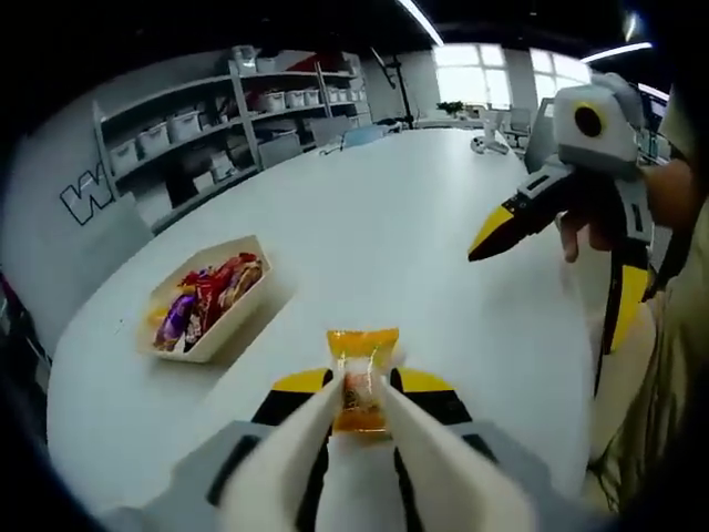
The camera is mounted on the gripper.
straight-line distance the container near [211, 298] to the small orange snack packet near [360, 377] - 16.5 cm
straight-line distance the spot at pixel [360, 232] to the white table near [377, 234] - 2.5 cm
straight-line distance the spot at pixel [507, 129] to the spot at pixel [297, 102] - 363.5 cm
